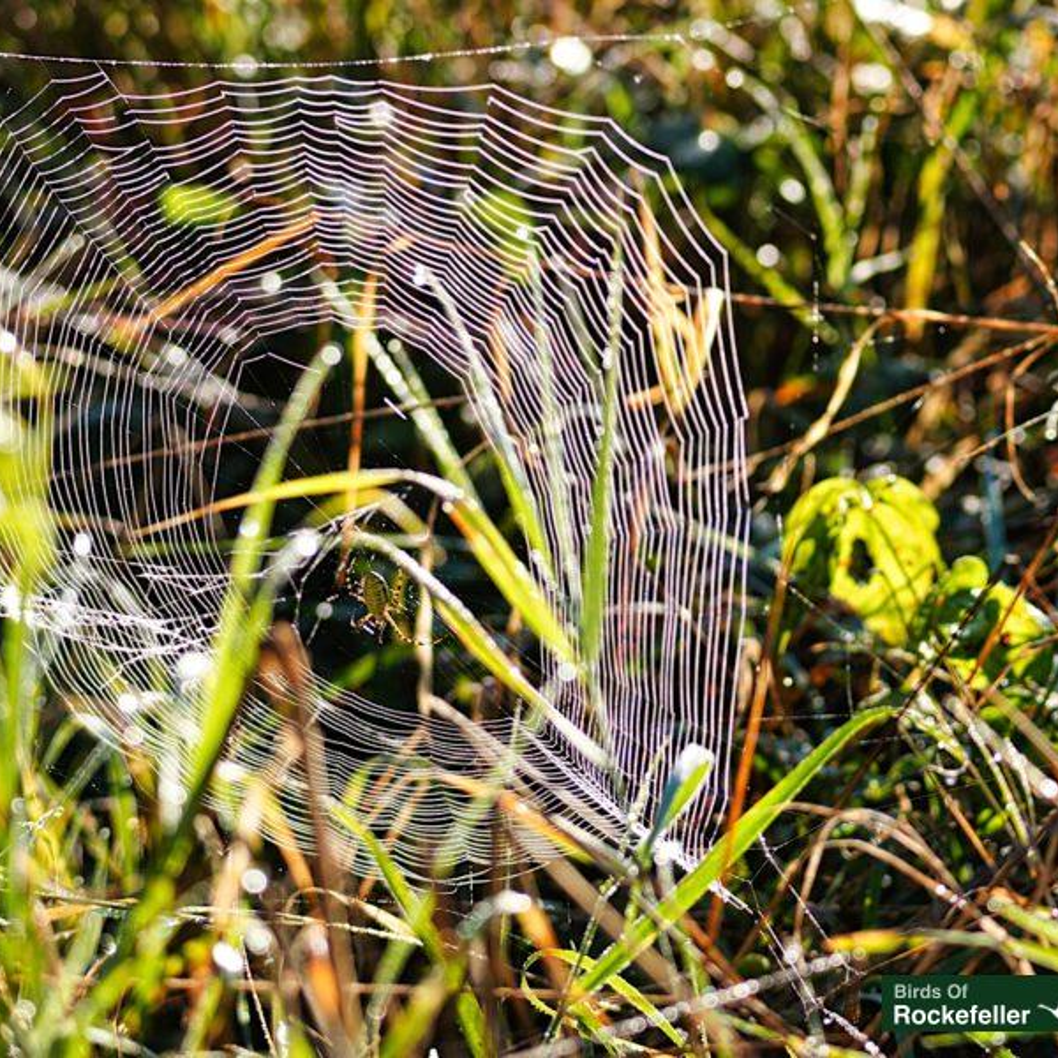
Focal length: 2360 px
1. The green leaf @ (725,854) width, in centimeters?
0.8 cm
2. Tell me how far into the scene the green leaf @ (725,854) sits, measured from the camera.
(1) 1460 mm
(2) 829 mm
(2) 829 mm
